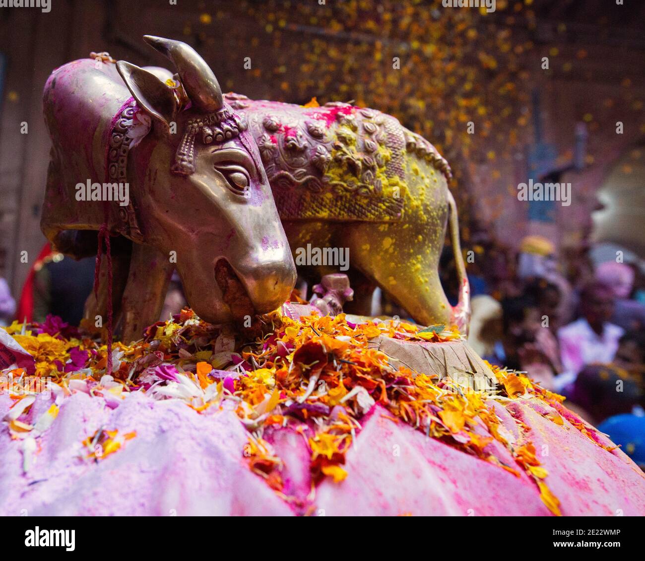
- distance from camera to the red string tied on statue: 732 mm
